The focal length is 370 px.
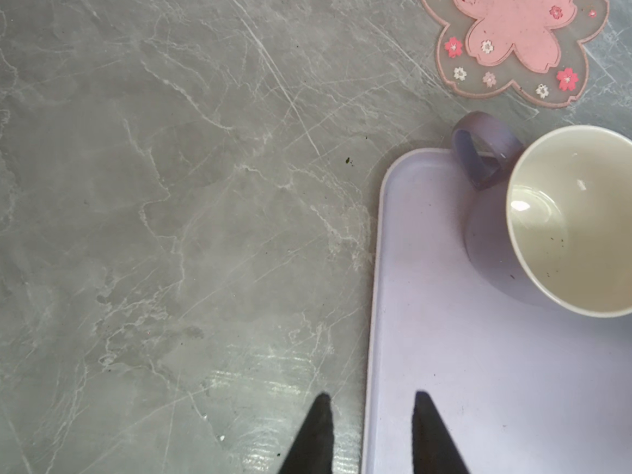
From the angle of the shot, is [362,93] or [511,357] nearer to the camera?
[511,357]

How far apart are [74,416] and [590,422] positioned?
0.33 meters

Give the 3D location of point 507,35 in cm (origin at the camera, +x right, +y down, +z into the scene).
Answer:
(15.0, -14.9, 25.8)

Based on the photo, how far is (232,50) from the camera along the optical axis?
0.28m

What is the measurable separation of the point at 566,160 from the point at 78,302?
31.8 centimetres

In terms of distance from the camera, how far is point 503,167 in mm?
179

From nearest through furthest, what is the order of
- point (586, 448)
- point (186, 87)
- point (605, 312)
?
point (605, 312) < point (586, 448) < point (186, 87)

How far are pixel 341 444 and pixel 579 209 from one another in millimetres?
210

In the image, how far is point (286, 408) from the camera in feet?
0.83

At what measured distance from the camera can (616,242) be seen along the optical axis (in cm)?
18.6

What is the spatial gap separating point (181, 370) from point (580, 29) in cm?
37.7

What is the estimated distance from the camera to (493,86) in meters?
0.26

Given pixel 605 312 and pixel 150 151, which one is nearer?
pixel 605 312

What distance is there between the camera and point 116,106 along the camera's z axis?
0.29 meters

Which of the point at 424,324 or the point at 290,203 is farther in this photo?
the point at 290,203

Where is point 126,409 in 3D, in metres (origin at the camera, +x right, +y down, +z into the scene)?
(-0.117, 0.101, 0.264)

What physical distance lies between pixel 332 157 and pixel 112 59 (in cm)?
17.9

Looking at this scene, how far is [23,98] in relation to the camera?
11.63 inches

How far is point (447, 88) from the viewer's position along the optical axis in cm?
26.1

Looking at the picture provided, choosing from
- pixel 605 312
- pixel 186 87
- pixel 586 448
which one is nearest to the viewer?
pixel 605 312

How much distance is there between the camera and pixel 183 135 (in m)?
0.28

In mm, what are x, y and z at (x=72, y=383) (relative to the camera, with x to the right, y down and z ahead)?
(-151, 85, 270)

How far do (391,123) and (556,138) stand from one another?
122mm
